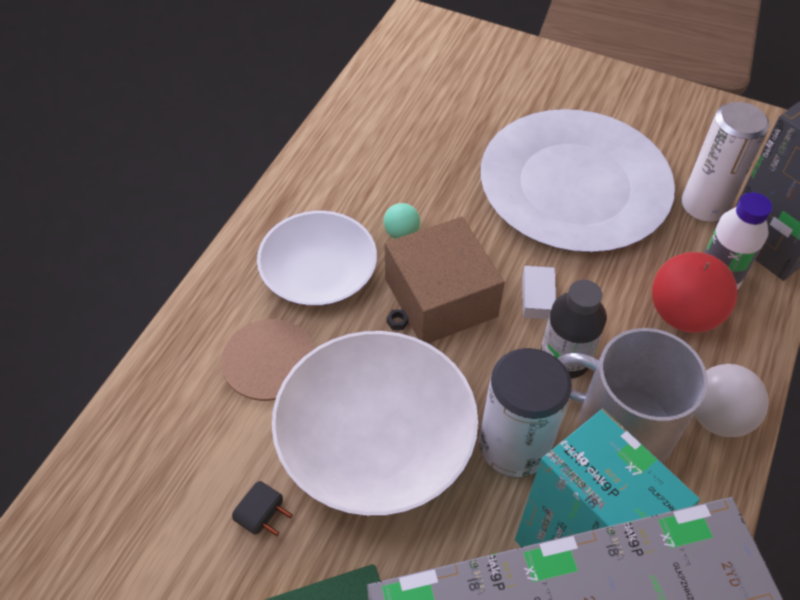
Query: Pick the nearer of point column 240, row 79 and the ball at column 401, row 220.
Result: The ball at column 401, row 220.
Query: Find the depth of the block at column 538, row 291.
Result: 88.8 cm.
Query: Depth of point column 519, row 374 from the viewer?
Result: 71.1 cm.
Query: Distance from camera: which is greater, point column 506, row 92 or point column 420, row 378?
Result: Point column 506, row 92.
